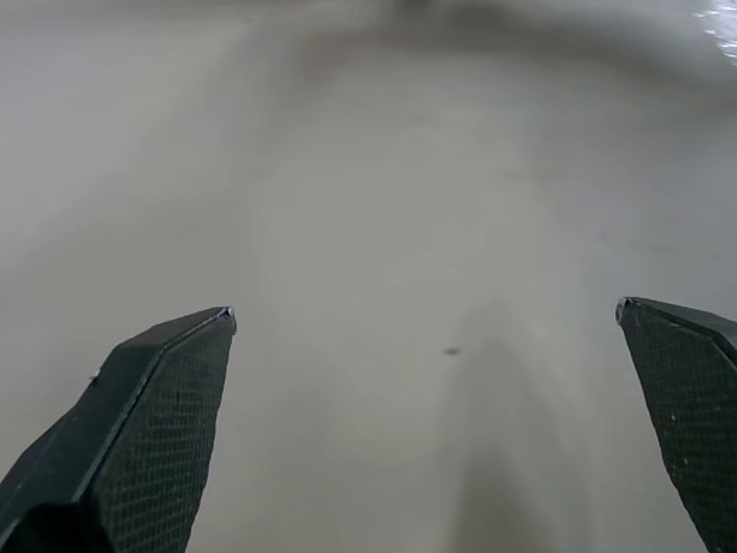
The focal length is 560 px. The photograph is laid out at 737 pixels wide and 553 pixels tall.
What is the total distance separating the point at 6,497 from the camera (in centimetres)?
6.0

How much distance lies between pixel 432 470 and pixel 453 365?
0.083 feet

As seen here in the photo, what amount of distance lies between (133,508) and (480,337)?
0.085m

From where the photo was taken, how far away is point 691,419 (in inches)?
2.99

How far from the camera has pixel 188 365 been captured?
0.082 m

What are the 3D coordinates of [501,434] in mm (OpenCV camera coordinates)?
(27, 32, 111)

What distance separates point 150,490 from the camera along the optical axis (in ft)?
0.220

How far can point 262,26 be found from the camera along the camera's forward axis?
259 millimetres

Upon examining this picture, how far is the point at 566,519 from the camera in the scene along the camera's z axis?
0.323ft

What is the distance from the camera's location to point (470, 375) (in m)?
0.121

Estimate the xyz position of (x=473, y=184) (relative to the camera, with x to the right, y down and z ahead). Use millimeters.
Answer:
(32, -28, 170)

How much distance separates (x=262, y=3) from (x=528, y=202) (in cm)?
19.2

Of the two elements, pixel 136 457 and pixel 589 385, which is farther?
pixel 589 385

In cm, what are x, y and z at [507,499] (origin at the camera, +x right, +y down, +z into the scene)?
(2.6, 4.2, 10.2)

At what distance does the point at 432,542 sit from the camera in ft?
0.316

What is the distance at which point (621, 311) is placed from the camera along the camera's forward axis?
100 millimetres

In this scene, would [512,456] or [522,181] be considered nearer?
[512,456]

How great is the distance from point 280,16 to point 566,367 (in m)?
0.223

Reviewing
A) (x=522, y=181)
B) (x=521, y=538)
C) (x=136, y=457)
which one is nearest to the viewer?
(x=136, y=457)

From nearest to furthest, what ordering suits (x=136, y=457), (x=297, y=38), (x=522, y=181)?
(x=136, y=457) → (x=522, y=181) → (x=297, y=38)

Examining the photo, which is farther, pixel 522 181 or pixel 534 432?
pixel 522 181

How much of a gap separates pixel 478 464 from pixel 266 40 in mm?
209
